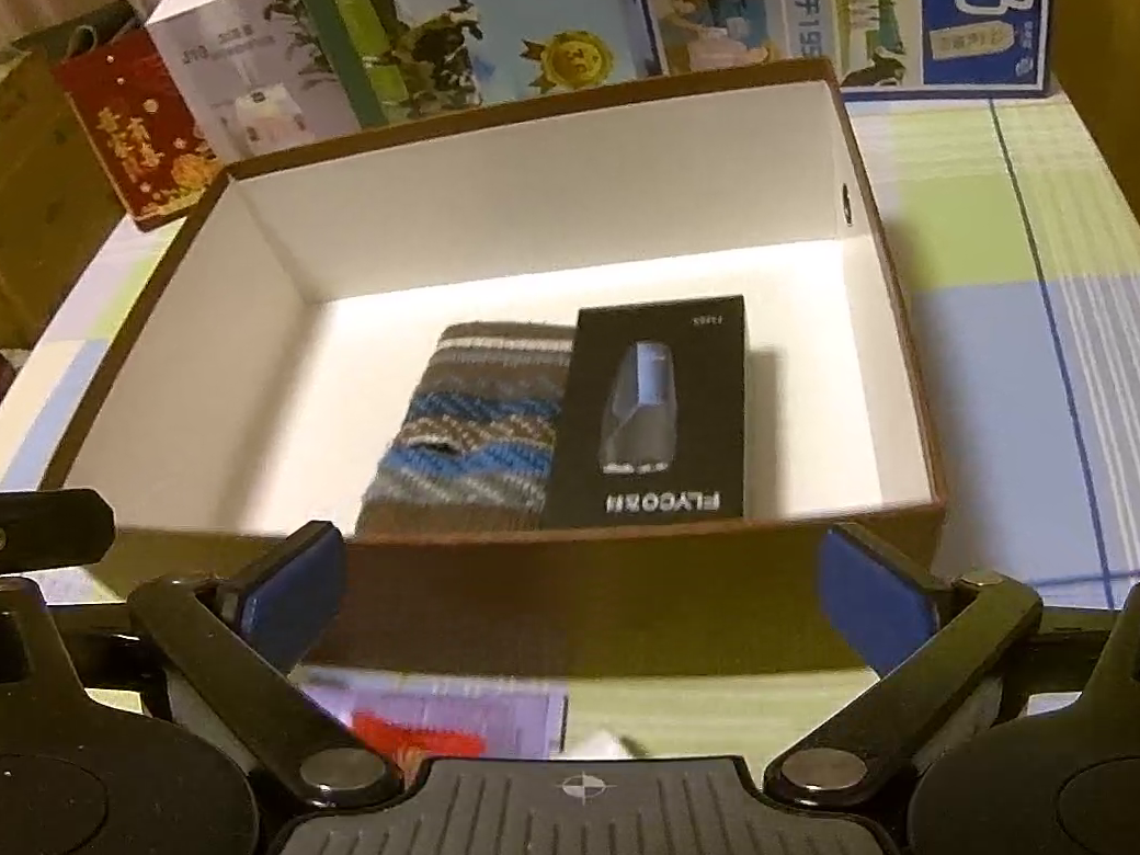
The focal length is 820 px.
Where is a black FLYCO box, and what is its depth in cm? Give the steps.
Position in the image: (648, 446)
Opposite edges: (561, 411), (743, 411)
Span in pixels = 743 - 561 = 182 px
Actual span ≈ 7.7 cm
Distance = focal length · actual span / span in pixels = 820 · 7.7 / 182 = 34.7 cm
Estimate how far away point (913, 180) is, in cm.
46.4
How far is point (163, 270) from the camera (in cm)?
38.2
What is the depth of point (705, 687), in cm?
29.5
